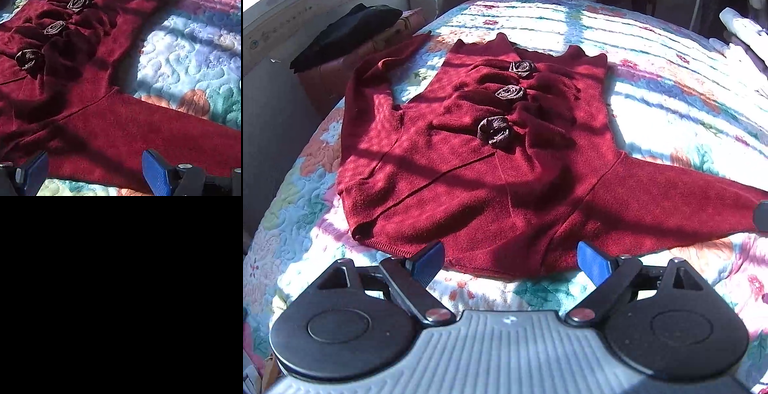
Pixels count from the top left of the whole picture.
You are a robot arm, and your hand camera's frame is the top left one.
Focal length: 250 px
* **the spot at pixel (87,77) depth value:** 0.386 meters
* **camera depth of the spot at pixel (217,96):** 0.343 meters
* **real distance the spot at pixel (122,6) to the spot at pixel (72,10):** 0.098 meters
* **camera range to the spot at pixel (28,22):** 0.496 meters
